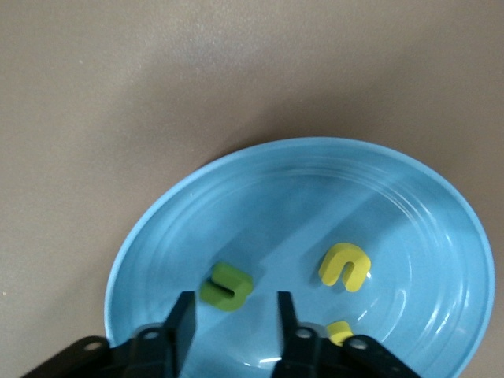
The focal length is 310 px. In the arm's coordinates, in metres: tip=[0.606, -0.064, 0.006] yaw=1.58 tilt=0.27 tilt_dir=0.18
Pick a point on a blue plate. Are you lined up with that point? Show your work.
Blue plate: pixel (196, 196)
Where the gripper would land: (235, 307)
Error right in the image ≈ -0.014 m
Error up in the image ≈ 0.064 m
Image right, in the arm's axes = (cos(yaw), sin(yaw)) = (cos(1.58), sin(1.58)) = (-0.009, 1.000)
Image up, in the arm's axes = (-sin(yaw), cos(yaw)) = (-1.000, -0.009)
Move = error right × image right + error up × image up = -0.014 × (-0.009, 1.000) + 0.064 × (-1.000, -0.009) = (-0.064, -0.015) m
Target = tip + move = (0.606, -0.064) + (-0.064, -0.015) = (0.542, -0.079) m
Length of the move = √((-0.064)² + (-0.015)²) = 0.066 m
Lined up (within 0.02 m)? 0.066 ≥ 0.02, so no
